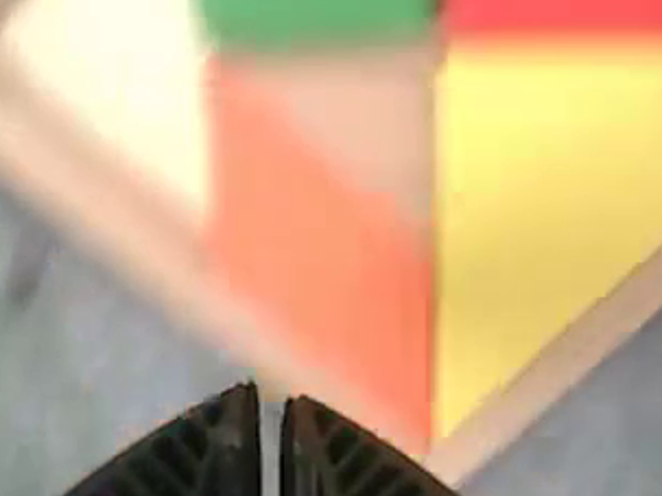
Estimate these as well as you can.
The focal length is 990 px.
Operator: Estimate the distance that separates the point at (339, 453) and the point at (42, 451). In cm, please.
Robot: about 8.0 centimetres
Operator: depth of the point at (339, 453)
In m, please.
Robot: about 0.118 metres
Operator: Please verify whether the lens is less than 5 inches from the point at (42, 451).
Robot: no
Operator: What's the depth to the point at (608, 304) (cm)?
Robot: about 16.7 centimetres
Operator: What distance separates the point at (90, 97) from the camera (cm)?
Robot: about 15.8 centimetres
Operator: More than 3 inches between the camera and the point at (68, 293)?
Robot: yes
